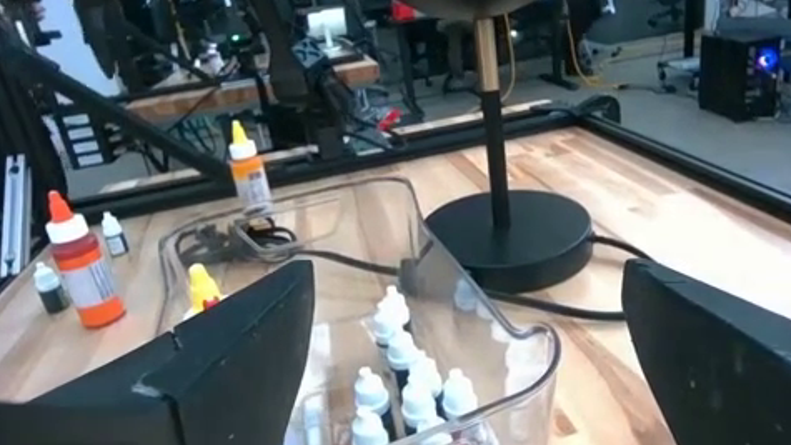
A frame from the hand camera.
Prompt: Pushing the orange bottle at (75, 244) over toward the yellow bottle at (245, 164): left or right, camera view? Return JSON.
Response: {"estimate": "right"}

Prompt: Ranked by vertical place in the image, with rank 1 nearest the top edge, which of the orange bottle at (75, 244) or the yellow bottle at (245, 164) has the higher-numbered rank? Return JSON.
Response: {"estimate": "the orange bottle"}

Prompt: Does moving the orange bottle at (75, 244) leftward, as the camera sees it, eat into the gap between it and the yellow bottle at (245, 164)? Return JSON.
Response: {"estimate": "no"}

